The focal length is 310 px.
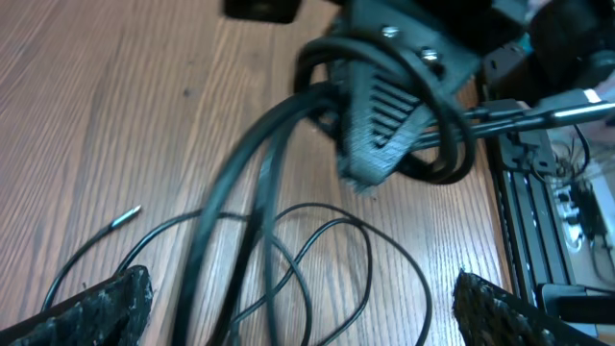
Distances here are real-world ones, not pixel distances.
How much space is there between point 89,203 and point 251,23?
301mm

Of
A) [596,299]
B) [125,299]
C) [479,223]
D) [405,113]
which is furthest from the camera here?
[479,223]

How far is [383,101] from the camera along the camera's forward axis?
13.5 cm

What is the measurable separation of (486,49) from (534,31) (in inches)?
9.64

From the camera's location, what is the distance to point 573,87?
297mm

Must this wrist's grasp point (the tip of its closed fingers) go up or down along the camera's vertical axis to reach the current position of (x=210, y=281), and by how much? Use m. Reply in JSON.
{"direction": "down", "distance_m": 0.069}

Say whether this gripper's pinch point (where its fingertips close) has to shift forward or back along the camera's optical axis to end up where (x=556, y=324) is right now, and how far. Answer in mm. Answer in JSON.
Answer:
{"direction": "back", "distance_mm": 33}

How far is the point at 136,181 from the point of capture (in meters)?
0.327

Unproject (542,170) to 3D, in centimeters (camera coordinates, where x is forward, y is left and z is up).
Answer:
(36.7, -27.8, 0.4)

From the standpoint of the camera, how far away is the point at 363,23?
13.0cm

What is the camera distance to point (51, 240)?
0.294m

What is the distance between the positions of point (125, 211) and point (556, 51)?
0.450 m

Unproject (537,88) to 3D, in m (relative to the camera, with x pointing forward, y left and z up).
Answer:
(0.337, -0.250, 0.092)

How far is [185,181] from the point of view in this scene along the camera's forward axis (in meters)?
0.333

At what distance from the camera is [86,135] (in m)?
0.338

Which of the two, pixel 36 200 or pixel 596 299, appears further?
pixel 36 200

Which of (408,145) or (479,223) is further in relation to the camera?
(479,223)

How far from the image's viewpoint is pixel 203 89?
1.247 feet

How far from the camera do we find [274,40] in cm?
42.4

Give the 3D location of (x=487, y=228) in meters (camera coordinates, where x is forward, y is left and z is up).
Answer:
(0.358, -0.207, -0.063)

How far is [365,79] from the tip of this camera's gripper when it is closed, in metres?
0.086

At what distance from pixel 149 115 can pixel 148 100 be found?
0.021m

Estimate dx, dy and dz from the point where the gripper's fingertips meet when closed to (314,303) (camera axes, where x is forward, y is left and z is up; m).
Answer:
(0.208, -0.007, -0.093)

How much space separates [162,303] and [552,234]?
415 millimetres

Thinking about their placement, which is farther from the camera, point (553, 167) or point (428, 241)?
point (553, 167)

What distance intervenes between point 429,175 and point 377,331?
0.228 meters

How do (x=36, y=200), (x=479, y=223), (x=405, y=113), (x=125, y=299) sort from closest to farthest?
1. (x=125, y=299)
2. (x=405, y=113)
3. (x=36, y=200)
4. (x=479, y=223)
